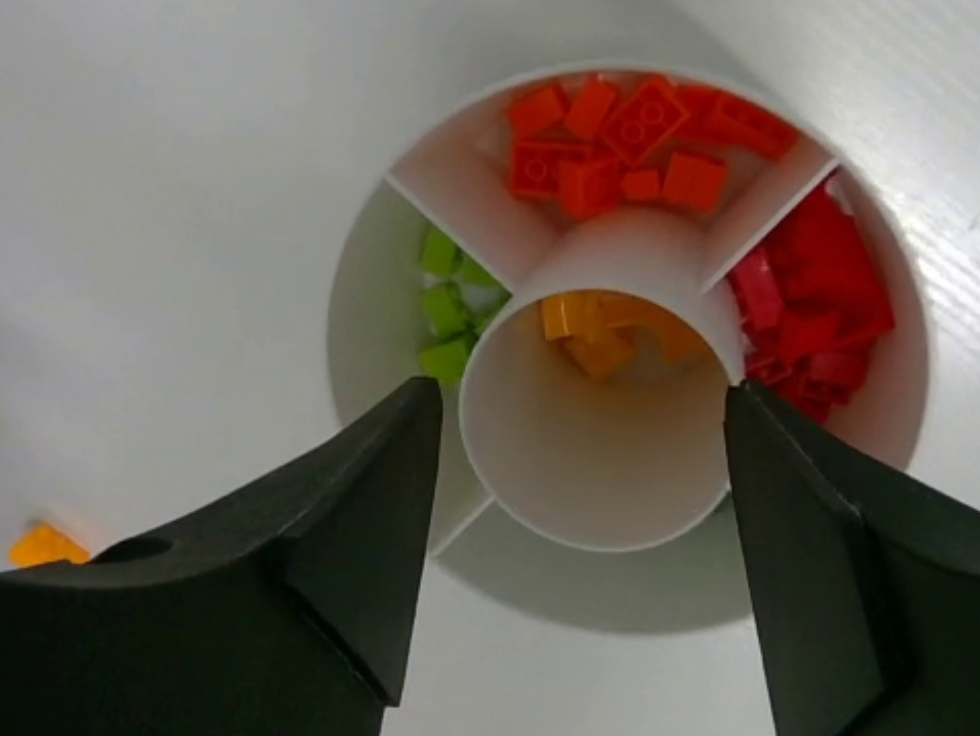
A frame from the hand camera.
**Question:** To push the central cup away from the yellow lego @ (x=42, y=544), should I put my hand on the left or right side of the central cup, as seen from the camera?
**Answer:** left

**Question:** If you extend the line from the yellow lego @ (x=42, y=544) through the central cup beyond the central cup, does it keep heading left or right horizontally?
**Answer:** right

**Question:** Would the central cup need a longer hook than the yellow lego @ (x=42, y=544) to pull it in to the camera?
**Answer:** no

